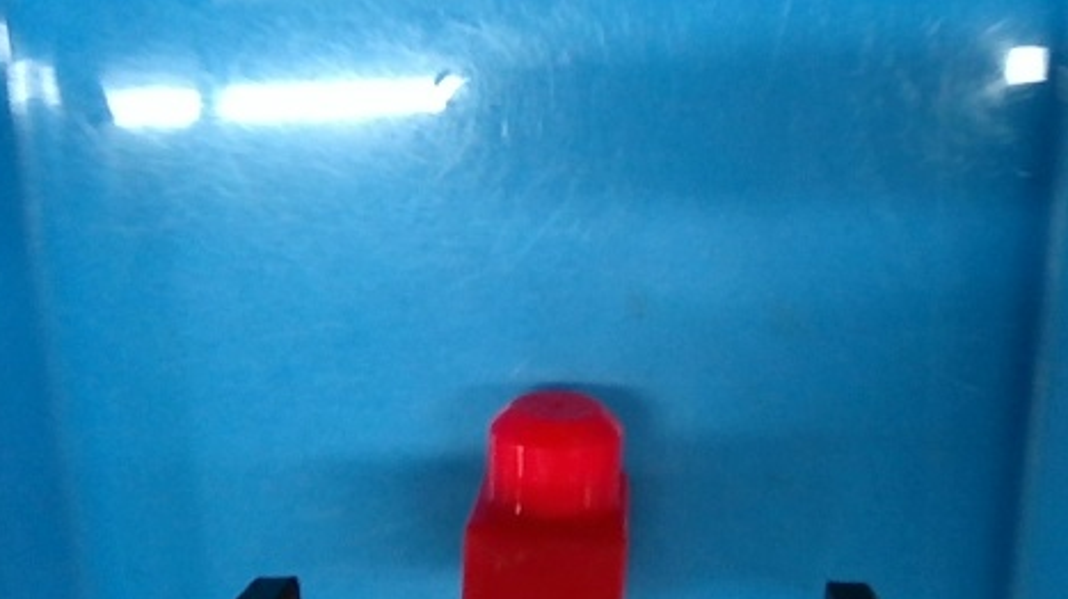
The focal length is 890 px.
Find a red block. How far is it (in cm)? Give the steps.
Pixel: (550, 547)
Edges: (465, 541), (627, 553)
Size in the image = sqrt((627 - 465)**2 + (553 - 541)**2) = 162 px
Physical size ~ 3.0 cm
Depth = focal length * physical size / size in the image = 890 * 3.0 / 162 = 16.5 cm
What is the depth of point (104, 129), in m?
0.18
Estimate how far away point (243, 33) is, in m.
0.18
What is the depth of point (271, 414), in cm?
19.4
